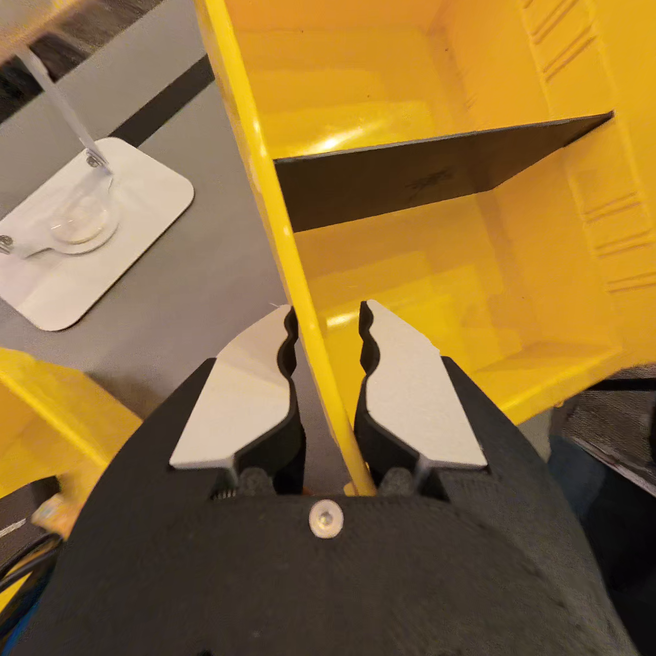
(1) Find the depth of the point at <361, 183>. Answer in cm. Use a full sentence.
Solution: From where the picture was taken, the point at <361, 183> is about 13.7 centimeters away.
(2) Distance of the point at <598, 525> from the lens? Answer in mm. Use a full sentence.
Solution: Along the camera's viewing axis, the point at <598, 525> is 240 millimeters out.
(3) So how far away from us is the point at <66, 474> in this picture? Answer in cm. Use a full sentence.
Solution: The distance from the camera to the point at <66, 474> is 24.6 centimeters.
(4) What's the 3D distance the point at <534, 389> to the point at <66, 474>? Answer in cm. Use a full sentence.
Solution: A string stretched from the point at <534, 389> to the point at <66, 474> would measure 37.7 centimeters.
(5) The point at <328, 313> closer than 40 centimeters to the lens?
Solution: yes
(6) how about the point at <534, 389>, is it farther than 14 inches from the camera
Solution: no
